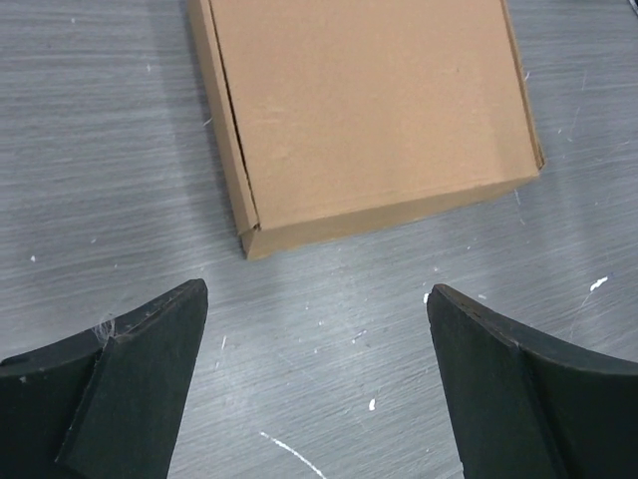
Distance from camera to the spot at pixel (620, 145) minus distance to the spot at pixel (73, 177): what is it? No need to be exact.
roughly 21 centimetres

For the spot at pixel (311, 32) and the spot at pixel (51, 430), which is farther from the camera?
the spot at pixel (311, 32)

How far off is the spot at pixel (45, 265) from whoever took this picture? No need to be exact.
roughly 25 centimetres

